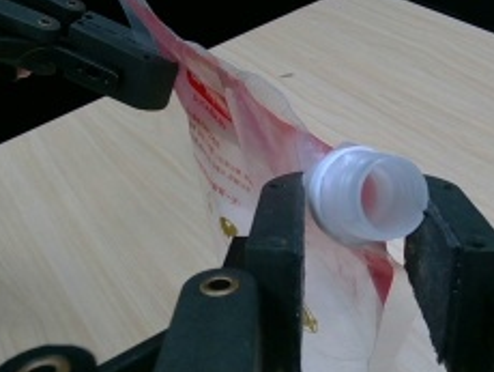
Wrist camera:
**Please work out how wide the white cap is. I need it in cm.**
2.1 centimetres

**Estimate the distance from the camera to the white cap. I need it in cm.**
7.9 centimetres

